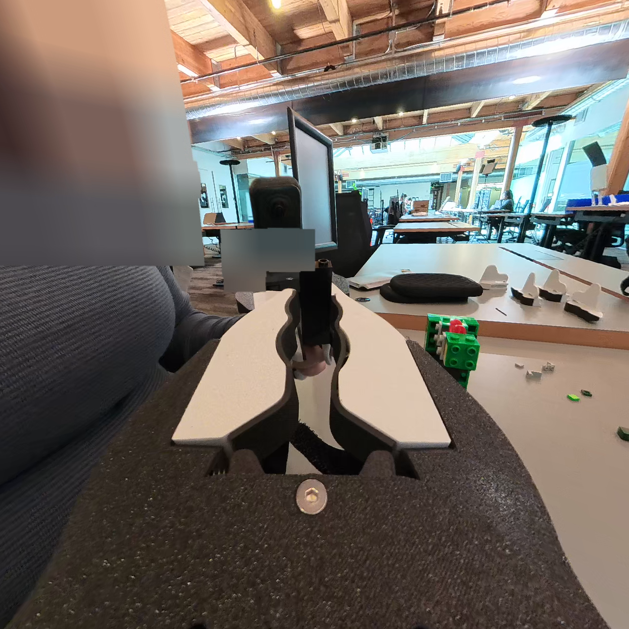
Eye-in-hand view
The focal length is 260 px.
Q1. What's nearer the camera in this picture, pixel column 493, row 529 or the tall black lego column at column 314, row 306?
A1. Pretty sure it's pixel column 493, row 529.

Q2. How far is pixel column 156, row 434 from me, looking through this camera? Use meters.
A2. The camera is 0.063 meters from pixel column 156, row 434.

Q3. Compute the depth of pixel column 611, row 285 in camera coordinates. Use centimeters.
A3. Roughly 63.4 centimeters from the viewpoint.

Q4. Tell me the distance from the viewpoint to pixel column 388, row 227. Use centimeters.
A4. Roughly 310.0 centimeters from the viewpoint.

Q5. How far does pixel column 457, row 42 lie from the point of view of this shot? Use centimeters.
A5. The camera is 347.7 centimeters from pixel column 457, row 42.

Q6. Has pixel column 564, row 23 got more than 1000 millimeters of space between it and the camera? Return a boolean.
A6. true

